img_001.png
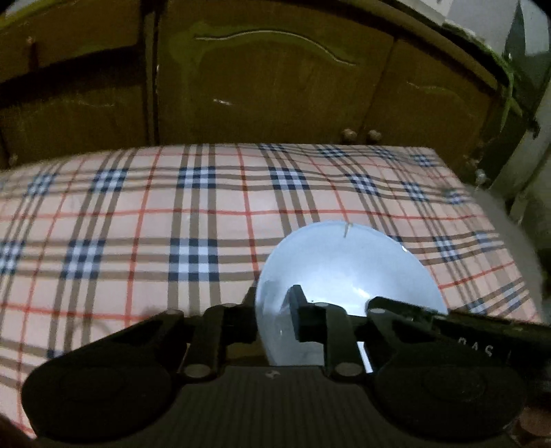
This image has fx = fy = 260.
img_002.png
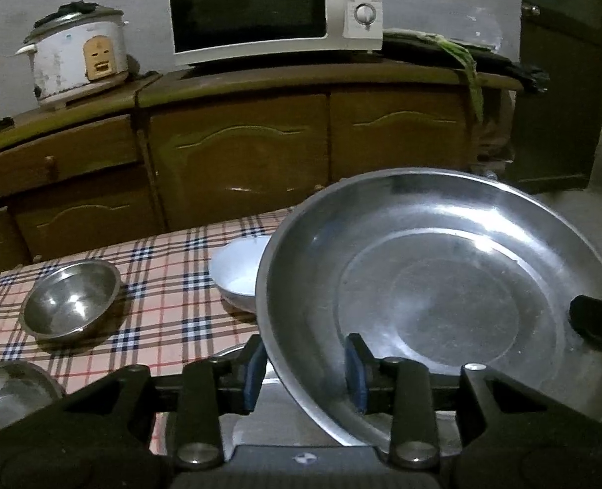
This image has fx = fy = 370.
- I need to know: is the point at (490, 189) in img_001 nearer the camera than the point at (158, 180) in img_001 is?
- no
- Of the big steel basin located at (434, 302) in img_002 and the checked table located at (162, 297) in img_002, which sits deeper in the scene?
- the checked table
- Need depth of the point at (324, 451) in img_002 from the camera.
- roughly 2.3 in
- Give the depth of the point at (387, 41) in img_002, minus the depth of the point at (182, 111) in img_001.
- 19.2 in
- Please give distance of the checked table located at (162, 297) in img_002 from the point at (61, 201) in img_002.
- roughly 17.5 in
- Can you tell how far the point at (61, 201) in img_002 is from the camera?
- roughly 28.4 in
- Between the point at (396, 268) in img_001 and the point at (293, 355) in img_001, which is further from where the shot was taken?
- the point at (396, 268) in img_001
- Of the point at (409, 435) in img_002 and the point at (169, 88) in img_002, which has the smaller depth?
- the point at (409, 435) in img_002
